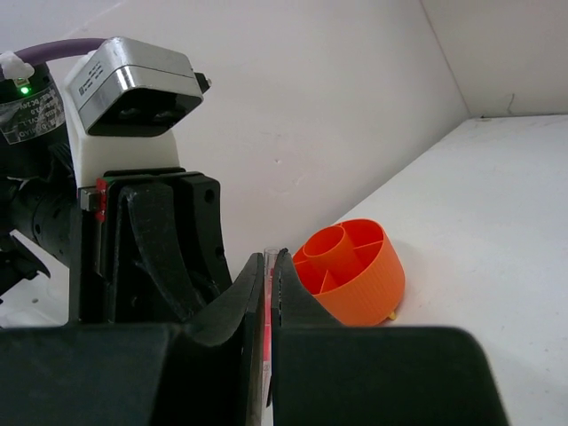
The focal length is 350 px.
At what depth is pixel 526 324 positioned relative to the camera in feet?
1.138

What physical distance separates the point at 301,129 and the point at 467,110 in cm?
42.5

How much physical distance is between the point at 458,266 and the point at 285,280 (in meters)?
0.419

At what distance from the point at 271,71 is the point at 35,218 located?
56.4cm

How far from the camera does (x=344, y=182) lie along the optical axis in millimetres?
775

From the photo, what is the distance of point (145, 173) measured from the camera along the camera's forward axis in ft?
0.583

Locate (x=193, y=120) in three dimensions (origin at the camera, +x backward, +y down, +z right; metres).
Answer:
(-0.655, -0.178, -0.174)

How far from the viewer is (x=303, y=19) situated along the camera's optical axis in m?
0.679

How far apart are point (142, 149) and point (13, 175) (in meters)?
0.085

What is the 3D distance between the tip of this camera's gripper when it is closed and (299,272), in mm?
351

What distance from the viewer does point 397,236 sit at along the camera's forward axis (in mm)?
584

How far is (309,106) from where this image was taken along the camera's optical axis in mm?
717

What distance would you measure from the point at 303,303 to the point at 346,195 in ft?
2.326

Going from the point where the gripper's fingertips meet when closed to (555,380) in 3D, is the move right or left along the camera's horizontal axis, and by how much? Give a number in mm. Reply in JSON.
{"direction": "right", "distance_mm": 235}

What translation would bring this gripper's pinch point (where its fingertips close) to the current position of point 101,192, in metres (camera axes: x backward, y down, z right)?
(-0.008, -0.030, -0.078)

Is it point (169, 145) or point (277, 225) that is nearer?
point (169, 145)

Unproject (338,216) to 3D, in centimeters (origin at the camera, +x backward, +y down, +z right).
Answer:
(-78.6, 0.2, 11.8)

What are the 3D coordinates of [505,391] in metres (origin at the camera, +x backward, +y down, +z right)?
(-0.309, 0.158, 0.196)

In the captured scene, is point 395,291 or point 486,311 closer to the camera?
point 486,311

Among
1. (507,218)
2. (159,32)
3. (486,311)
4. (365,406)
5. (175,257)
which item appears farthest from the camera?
(159,32)

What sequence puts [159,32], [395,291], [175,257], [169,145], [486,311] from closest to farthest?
[175,257]
[169,145]
[486,311]
[395,291]
[159,32]

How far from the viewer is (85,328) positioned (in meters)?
0.034

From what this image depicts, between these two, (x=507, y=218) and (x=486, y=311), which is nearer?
(x=486, y=311)

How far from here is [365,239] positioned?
49.1 cm

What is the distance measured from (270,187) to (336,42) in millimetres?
325

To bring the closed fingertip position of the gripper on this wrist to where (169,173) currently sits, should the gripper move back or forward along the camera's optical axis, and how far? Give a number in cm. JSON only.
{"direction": "forward", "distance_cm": 3.7}

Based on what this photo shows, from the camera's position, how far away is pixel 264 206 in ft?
2.395
